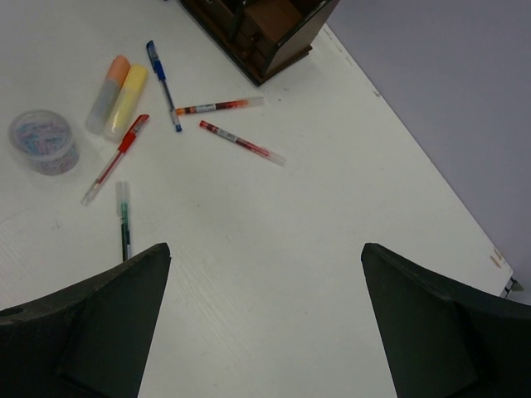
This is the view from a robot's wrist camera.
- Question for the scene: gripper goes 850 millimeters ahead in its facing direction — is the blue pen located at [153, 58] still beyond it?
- No
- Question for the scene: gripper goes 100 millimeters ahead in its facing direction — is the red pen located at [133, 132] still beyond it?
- Yes
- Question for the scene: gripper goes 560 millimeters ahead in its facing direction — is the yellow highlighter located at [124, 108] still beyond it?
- No
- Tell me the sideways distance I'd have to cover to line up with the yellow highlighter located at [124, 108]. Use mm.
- Left by 189 millimeters
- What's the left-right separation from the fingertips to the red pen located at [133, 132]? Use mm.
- Left by 178 millimeters
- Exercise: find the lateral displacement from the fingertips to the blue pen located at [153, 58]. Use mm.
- Left by 165 millimeters
